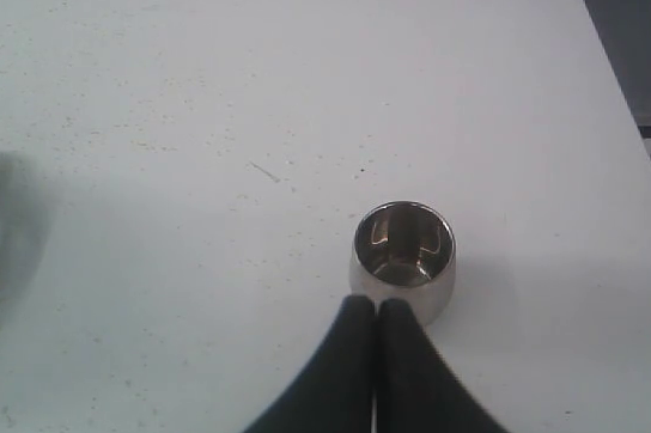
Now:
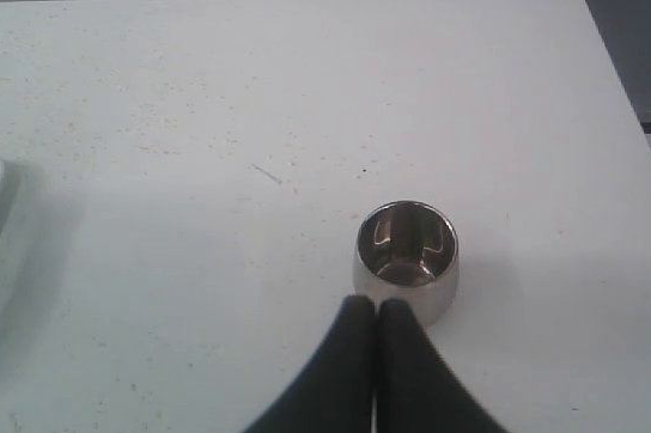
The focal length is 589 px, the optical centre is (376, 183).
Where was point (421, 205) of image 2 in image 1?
[419, 205]
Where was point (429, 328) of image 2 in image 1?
[427, 328]
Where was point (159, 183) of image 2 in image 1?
[157, 179]
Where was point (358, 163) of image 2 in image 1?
[356, 162]
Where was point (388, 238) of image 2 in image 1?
[385, 238]
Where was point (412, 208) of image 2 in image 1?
[410, 209]
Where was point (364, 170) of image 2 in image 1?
[362, 170]
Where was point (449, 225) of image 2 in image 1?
[446, 226]
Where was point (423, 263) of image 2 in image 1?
[419, 264]
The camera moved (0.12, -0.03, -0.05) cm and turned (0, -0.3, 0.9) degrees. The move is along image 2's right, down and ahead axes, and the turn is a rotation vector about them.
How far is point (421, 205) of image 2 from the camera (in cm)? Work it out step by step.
Same point in image 1: (419, 205)
Lens distortion: small
Without the rotation = (419, 205) rotated by (0, 0.3, -0.9) degrees = (422, 204)
Disparity in x = 422 - 421 = 1 px, too small to triangulate
Depth ≈ 40.1 cm
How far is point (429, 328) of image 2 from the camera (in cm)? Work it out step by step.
Same point in image 1: (427, 328)
Lens distortion: small
Without the rotation = (427, 328) rotated by (0, 0.3, -0.9) degrees = (432, 327)
Disparity in x = 432 - 429 = 3 px, too small to triangulate
Depth ≈ 42.5 cm
